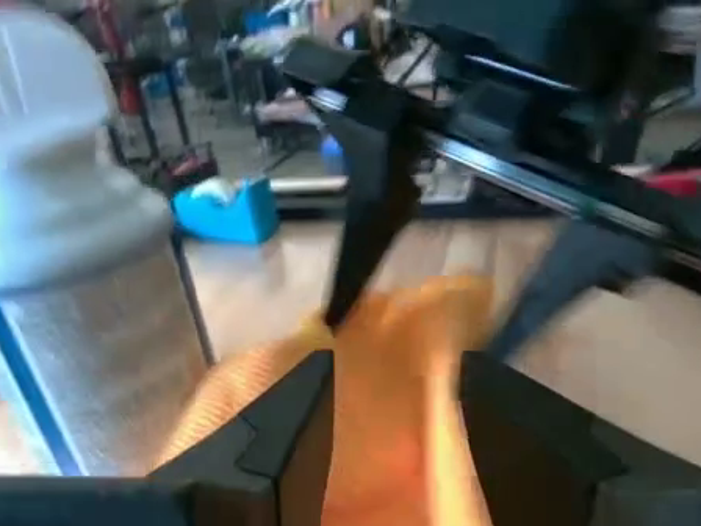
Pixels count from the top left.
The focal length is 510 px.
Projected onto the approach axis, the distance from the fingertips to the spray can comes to 0.025 meters.
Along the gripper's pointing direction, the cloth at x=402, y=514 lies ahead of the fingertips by 0.045 meters.
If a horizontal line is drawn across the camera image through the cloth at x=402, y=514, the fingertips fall above it.
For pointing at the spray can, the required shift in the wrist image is up.
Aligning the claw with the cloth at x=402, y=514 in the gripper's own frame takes 0.009 meters right and 0.082 meters down.
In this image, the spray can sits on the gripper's left.
